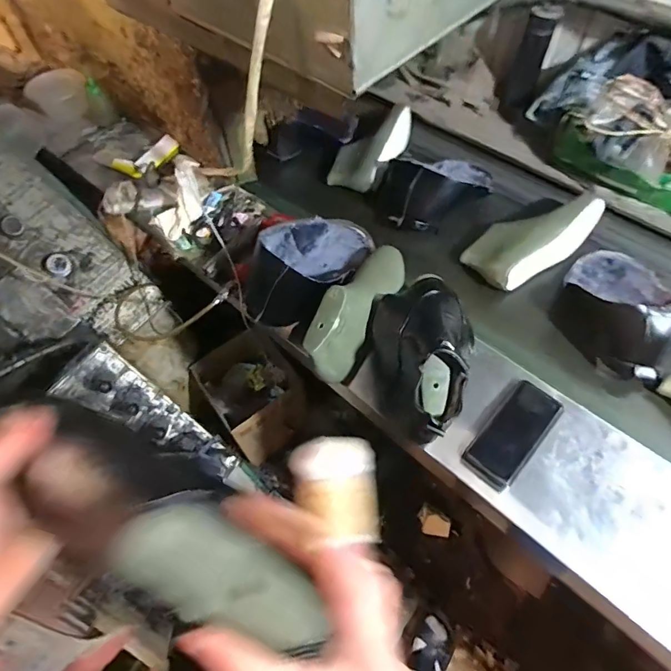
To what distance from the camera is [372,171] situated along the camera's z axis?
1.03 meters

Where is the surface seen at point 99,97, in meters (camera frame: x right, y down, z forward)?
(-0.721, -0.726, 1.356)

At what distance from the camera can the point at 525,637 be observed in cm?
119.9

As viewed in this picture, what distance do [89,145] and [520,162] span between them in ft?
4.22

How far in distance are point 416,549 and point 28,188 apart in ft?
4.89

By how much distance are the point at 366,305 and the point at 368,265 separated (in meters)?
0.10

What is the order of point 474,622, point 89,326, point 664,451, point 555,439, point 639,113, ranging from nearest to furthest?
point 555,439, point 664,451, point 639,113, point 89,326, point 474,622

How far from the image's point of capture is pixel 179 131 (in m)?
1.13

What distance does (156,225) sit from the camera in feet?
3.12

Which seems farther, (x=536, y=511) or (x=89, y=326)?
(x=89, y=326)

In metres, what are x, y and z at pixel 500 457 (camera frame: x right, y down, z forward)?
(0.252, 0.186, 0.679)

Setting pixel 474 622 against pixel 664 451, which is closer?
pixel 664 451

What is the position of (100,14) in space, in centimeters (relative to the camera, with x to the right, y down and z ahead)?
(-57.1, -78.0, 107.9)

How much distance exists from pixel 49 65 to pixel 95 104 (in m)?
1.11

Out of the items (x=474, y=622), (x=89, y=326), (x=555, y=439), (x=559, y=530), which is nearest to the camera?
(x=559, y=530)

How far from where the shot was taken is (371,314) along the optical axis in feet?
2.45

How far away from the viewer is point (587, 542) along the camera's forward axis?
620 mm

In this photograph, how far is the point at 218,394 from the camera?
1.46 metres

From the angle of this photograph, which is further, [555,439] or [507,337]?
[507,337]

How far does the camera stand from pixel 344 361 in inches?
27.67

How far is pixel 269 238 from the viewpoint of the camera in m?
0.78

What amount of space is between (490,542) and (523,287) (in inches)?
31.94

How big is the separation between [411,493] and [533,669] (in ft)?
1.76
